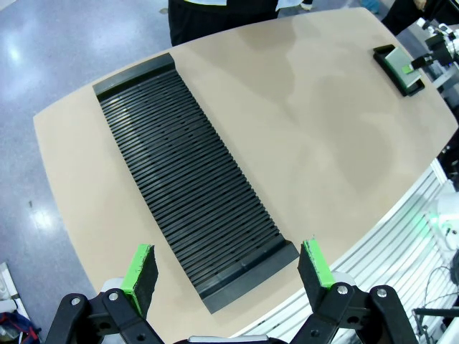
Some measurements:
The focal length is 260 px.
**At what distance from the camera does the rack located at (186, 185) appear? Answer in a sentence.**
From the lens, the rack located at (186, 185) is about 45.2cm away.

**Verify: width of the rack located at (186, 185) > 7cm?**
Yes

